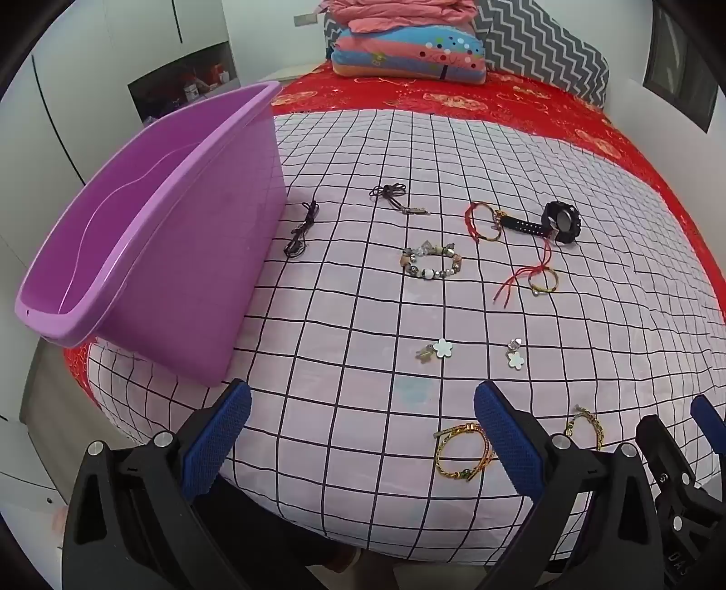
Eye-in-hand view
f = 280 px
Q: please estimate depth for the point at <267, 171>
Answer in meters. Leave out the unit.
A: 0.299
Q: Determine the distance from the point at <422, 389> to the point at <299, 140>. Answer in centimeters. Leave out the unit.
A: 55.4
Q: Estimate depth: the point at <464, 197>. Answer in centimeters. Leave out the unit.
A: 38.9
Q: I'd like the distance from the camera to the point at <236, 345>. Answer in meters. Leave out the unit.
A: 0.276
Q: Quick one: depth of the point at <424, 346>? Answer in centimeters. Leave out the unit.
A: 27.0
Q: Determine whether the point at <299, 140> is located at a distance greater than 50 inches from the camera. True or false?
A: false
